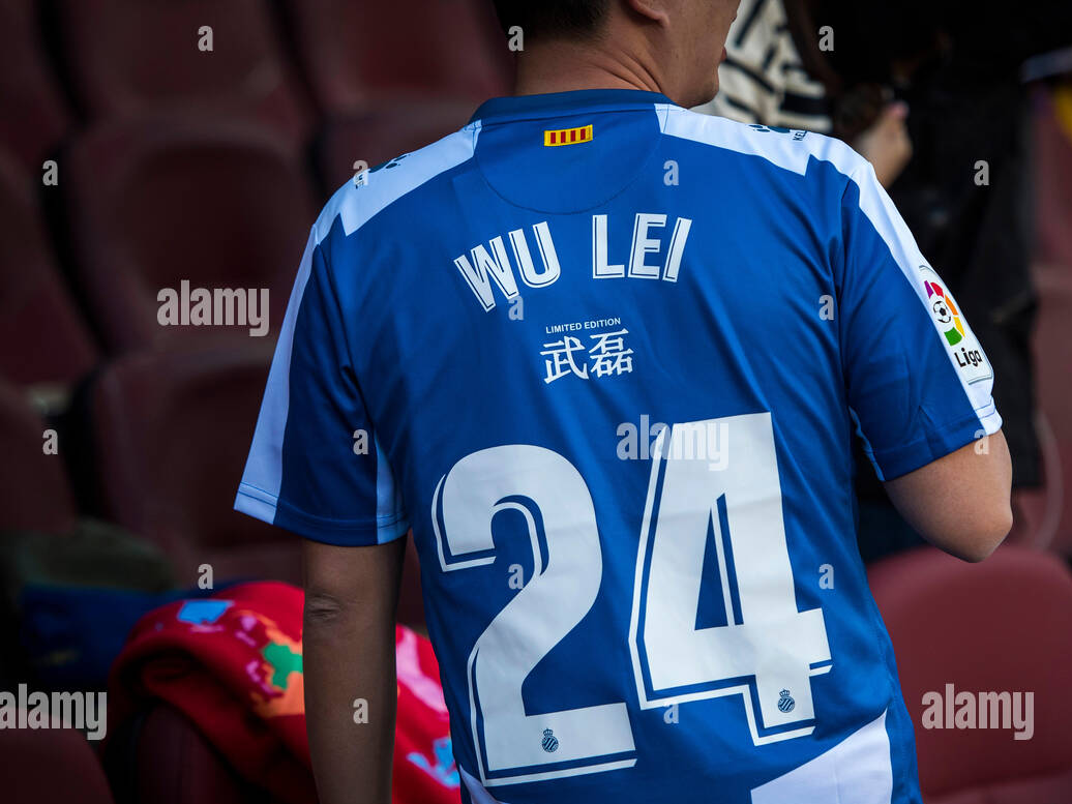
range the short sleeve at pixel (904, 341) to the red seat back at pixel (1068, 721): 1.13 meters.
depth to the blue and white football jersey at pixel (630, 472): 1.39 meters.
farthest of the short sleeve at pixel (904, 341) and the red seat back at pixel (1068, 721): The red seat back.
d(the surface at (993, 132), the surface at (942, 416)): 1.03 meters.
